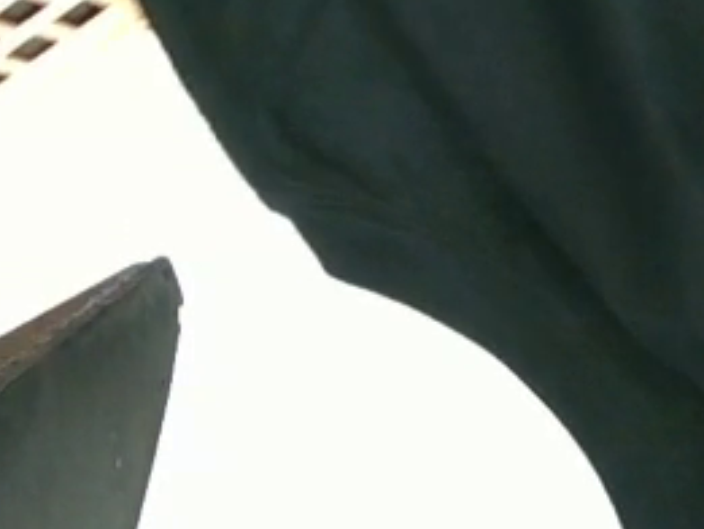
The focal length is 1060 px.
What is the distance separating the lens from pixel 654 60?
0.28m

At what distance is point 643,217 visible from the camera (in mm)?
281

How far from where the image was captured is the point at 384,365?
335 mm

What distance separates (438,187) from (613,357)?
7.2 centimetres

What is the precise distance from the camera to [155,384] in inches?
5.78

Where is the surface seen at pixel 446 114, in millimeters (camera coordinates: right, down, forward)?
(28, -45, 315)

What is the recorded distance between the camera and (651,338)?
0.942 feet

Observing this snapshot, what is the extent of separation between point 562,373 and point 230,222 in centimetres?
12.0

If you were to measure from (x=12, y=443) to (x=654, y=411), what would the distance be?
223 millimetres

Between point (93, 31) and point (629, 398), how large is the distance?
20.8 cm

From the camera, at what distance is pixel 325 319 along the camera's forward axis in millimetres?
342

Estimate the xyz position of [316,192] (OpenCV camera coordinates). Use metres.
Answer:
(-0.010, -0.022, 0.332)

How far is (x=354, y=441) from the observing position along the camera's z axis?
1.111 feet

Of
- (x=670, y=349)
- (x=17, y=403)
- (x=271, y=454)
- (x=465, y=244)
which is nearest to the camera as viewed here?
(x=17, y=403)

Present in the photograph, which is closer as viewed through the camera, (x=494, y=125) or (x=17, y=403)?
(x=17, y=403)

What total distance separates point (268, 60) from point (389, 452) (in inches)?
4.98

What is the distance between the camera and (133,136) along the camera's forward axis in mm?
369

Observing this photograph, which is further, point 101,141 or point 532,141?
point 101,141

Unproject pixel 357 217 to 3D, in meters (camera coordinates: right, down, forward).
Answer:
(0.002, -0.015, 0.329)

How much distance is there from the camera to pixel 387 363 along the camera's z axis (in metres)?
0.34

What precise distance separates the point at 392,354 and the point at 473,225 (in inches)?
1.96

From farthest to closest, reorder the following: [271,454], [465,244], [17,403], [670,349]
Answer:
[271,454]
[465,244]
[670,349]
[17,403]

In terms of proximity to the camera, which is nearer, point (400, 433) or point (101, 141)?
point (400, 433)
